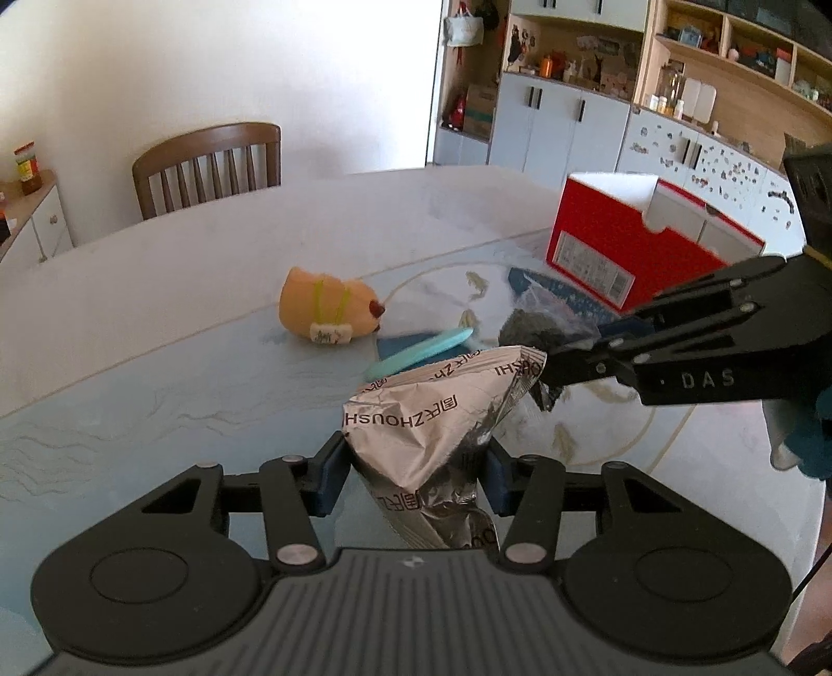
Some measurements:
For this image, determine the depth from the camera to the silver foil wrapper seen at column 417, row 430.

13 cm.

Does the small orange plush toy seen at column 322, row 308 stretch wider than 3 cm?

Yes.

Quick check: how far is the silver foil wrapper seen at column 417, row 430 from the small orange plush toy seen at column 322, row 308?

16 cm.

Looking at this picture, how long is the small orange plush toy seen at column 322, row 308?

7 cm.

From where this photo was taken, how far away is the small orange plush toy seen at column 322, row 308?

26 cm.

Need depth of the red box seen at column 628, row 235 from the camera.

33 cm.

